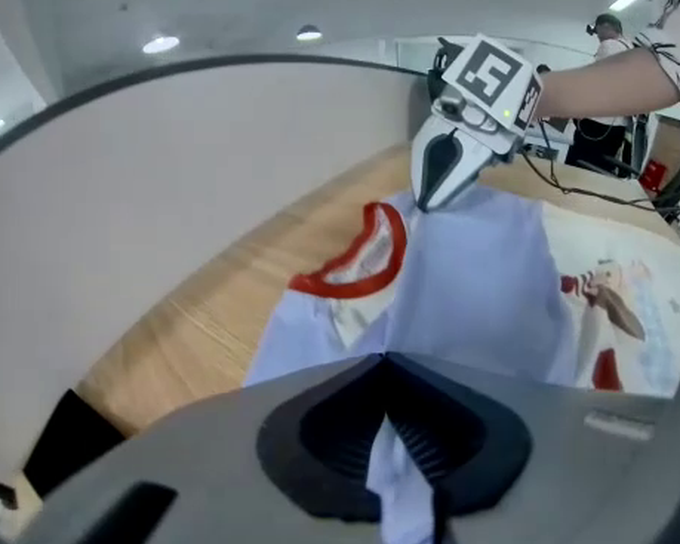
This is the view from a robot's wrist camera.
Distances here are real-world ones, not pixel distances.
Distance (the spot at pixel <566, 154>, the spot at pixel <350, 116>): 133.8 cm
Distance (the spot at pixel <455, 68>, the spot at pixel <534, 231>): 21.2 cm
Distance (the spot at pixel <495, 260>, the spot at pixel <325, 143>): 38.0 cm
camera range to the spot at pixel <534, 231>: 21.1 cm
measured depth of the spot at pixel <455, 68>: 14.7 cm
